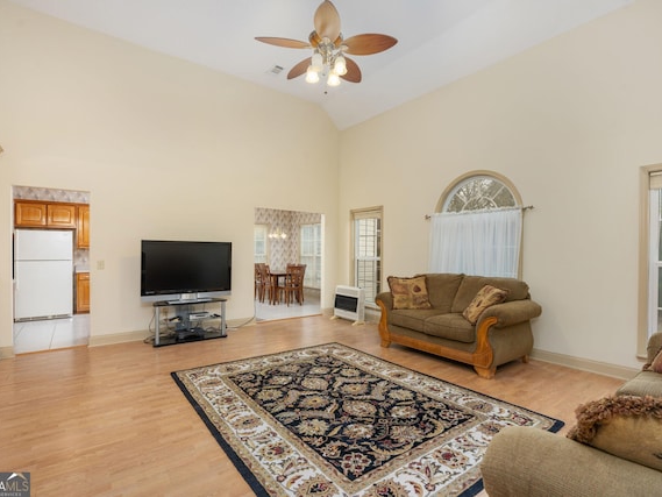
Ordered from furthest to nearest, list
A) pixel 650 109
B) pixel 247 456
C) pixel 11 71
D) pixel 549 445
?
pixel 11 71, pixel 650 109, pixel 247 456, pixel 549 445

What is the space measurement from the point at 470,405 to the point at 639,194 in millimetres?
2688

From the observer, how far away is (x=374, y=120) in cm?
636

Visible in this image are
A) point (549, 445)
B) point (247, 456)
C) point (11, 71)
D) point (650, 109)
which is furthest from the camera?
point (11, 71)

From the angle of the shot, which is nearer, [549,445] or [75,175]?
[549,445]

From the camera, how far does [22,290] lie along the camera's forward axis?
20.1ft

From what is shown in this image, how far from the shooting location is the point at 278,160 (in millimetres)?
6250

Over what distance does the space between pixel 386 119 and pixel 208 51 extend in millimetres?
3010

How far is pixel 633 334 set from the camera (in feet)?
11.5

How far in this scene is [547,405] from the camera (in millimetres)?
2967

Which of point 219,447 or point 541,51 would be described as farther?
point 541,51

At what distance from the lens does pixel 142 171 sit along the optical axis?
4.95 m

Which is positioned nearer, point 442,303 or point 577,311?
point 577,311

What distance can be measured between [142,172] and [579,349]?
5.97 meters

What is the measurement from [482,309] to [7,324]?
18.0 ft

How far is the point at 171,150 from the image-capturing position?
5164mm

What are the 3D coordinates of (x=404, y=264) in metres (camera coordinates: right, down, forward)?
(1.22, 0.27, 5.83)

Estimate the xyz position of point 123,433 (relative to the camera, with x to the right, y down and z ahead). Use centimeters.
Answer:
(-147, 132, 247)

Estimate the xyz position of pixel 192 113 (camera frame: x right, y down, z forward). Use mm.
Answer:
(-2124, -2072, 5326)

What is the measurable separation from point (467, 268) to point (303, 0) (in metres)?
3.86

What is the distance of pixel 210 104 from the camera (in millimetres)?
5480

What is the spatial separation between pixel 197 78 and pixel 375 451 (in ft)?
18.1

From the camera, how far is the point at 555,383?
347 cm
